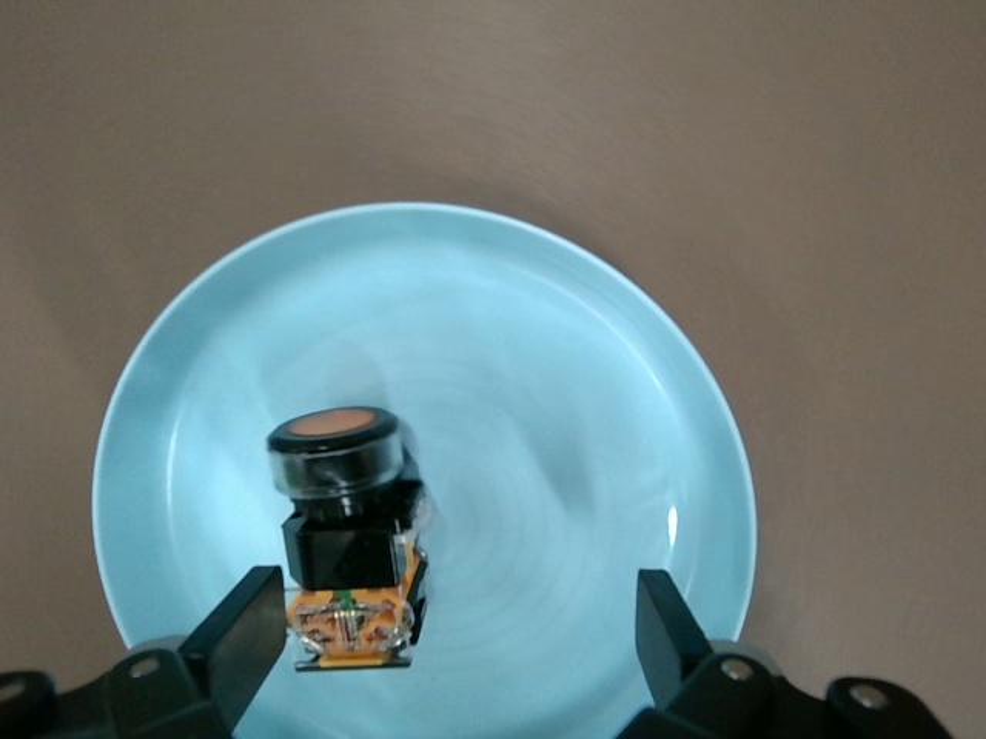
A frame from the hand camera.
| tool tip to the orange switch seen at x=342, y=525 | 0.039m. |
